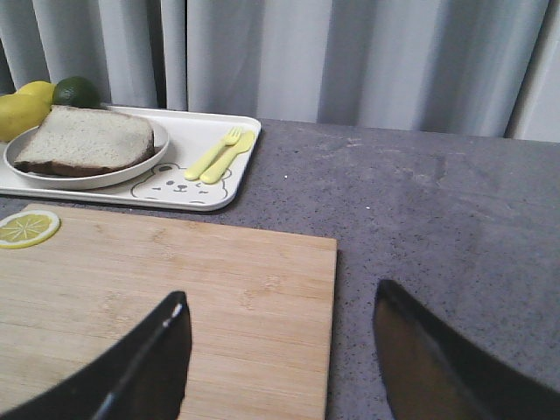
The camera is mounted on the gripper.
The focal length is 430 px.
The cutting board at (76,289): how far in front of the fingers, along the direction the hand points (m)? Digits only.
0.209
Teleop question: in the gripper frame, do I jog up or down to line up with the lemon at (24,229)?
down
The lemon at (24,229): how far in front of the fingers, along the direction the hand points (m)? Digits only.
0.279
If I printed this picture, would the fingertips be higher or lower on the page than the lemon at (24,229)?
lower
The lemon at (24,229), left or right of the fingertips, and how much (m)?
0.247 left
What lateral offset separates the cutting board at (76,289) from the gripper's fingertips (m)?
0.170 left
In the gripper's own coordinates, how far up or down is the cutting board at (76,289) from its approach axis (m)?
0.123 down
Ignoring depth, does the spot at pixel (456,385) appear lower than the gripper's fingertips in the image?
yes
